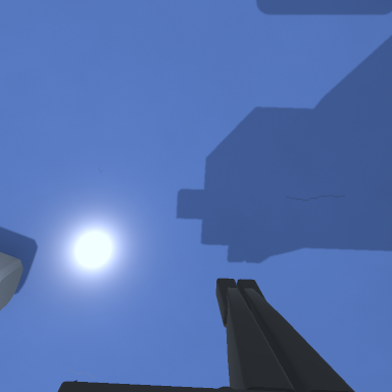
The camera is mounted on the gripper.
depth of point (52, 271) 17.3 centimeters
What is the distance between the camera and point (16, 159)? 16.5 centimeters
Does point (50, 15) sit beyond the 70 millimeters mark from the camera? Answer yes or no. yes
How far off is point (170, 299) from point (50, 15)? 15.5 centimeters
